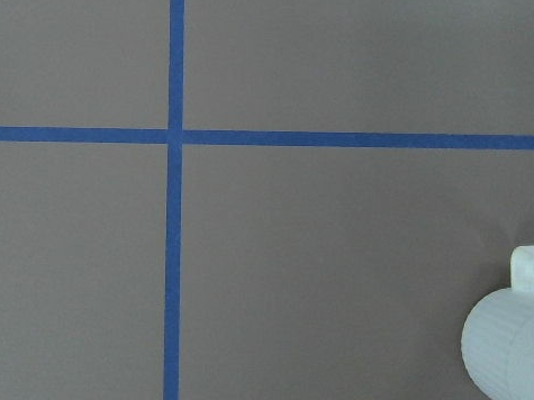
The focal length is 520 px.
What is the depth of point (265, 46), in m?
0.359
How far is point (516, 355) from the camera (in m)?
0.293
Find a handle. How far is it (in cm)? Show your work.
Position in the image: (525, 260)
Opposite edges: (531, 246), (531, 291)
Apparent size = 291 - 246 = 45 px
Real size ≈ 2.8 cm
Distance = focal length · real size / apparent size = 520 · 2.8 / 45 = 32.4 cm
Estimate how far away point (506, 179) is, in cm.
35.2
